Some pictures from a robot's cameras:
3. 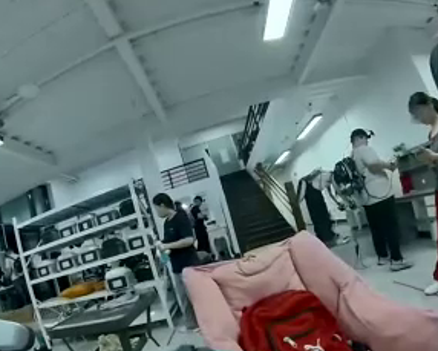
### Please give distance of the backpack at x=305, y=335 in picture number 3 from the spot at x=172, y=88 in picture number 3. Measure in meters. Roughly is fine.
approximately 3.1m

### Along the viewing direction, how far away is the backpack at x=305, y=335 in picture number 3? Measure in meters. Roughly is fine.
approximately 0.6m

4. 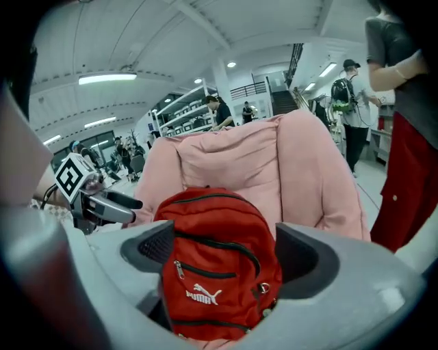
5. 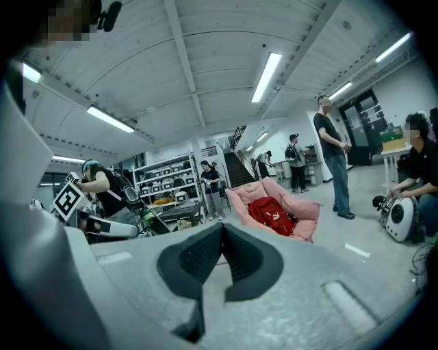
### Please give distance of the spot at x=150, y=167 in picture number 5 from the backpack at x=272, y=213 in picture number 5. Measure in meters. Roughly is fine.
approximately 3.4m

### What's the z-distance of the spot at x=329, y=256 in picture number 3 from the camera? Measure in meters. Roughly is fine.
approximately 0.9m

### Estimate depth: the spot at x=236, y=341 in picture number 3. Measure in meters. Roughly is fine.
approximately 0.7m

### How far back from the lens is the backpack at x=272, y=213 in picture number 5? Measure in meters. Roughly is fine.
approximately 0.9m

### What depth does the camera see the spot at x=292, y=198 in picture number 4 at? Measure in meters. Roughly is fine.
approximately 0.2m

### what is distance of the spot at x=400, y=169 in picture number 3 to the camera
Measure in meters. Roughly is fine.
approximately 3.2m

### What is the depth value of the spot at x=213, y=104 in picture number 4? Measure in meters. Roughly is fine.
approximately 1.5m

